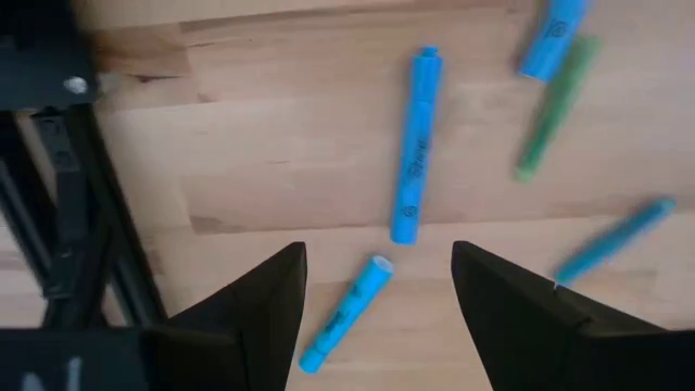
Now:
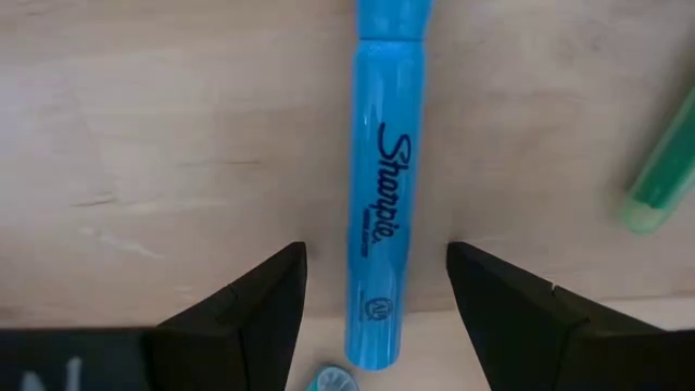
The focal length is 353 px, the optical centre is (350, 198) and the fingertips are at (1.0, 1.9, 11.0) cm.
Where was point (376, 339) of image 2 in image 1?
[408, 226]
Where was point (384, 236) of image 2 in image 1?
[416, 176]
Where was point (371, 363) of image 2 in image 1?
[403, 239]
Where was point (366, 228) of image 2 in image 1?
[406, 174]
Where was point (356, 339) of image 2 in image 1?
[396, 227]
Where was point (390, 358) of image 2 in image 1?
[413, 238]
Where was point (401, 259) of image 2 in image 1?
[419, 190]
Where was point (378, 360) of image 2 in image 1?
[409, 237]
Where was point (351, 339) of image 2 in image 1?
[395, 226]
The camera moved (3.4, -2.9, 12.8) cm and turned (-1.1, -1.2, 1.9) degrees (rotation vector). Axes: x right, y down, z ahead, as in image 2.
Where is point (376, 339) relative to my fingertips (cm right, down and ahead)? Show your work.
In image 1: (408, 226)
Lens distortion: small
Corrected for the turn = (408, 226) rotated by (1.1, 1.2, -1.9) degrees = (416, 217)
Disparity in y = 217 - 339 = -122 px
Pixels from centre = 217 - 198 = 19 px
Depth = (focal length × move down - pixels from centre × move ahead) / disparity = (353 × (-2.9) - 19 × 12.8) / (-122) = (-1023.7 - 243.2) / (-122) = -1266.9 / (-122) = 10.4 cm
Right of the camera = (x - centre x) × depth / focal length = (376 - 350) × 10.4 / 353 = 0.8 cm
Down from the camera = (y - centre y) × depth / focal length = (339 - 198) × 10.4 / 353 = 4.2 cm
Offset = (right, down, depth) - fingertips = (0.8, 4.2, 10.4) - (1.0, 1.9, 11.0) = (-0.2, 2.3, -0.6) cm
Between the fingers? no
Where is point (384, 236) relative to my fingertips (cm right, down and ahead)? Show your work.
In image 1: (416, 176)
Lens distortion: small
Corrected for the turn = (416, 176) rotated by (1.1, 1.2, -1.9) degrees = (423, 167)
Disparity in y = 167 - 236 = -69 px
Pixels from centre = 167 - 198 = -31 px
Depth = (focal length × move down - pixels from centre × move ahead) / disparity = (353 × (-2.9) - (-31) × 12.8) / (-69) = (-1023.7 - (-396.8)) / (-69) = -626.9 / (-69) = 9.1 cm
Right of the camera = (x - centre x) × depth / focal length = (384 - 350) × 9.1 / 353 = 0.9 cm
Down from the camera = (y - centre y) × depth / focal length = (236 - 198) × 9.1 / 353 = 1.0 cm
Offset = (right, down, depth) - fingertips = (0.9, 1.0, 9.1) - (1.0, 1.9, 11.0) = (-0.1, -0.9, -1.9) cm
Between the fingers? maybe
